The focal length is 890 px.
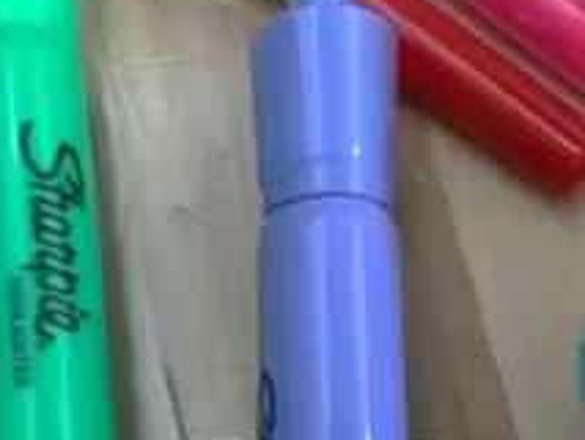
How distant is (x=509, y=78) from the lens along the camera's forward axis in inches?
4.88

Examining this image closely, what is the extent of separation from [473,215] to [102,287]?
0.172 feet

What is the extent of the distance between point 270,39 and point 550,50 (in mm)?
44

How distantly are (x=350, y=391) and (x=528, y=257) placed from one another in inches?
1.69

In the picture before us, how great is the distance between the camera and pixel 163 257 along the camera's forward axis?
0.125 m

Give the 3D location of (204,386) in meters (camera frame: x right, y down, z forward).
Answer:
(-0.012, 0.022, 0.118)

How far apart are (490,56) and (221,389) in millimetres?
58

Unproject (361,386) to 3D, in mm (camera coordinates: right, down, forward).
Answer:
(7, 17, 91)

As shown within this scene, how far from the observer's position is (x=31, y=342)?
0.106 meters

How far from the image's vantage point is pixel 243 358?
119 millimetres

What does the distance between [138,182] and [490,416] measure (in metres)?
0.059

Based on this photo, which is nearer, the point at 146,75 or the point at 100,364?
the point at 100,364

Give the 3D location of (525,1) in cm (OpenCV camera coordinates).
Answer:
(3.2, -3.0, 13.0)

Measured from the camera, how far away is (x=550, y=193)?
0.125 metres

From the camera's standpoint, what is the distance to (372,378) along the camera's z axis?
0.301 ft

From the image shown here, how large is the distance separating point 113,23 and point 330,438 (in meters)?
0.079

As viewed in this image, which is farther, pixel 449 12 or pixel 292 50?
pixel 449 12

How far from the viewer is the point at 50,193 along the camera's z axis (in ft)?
0.374

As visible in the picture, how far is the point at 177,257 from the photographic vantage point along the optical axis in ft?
0.410

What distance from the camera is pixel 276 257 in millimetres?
99
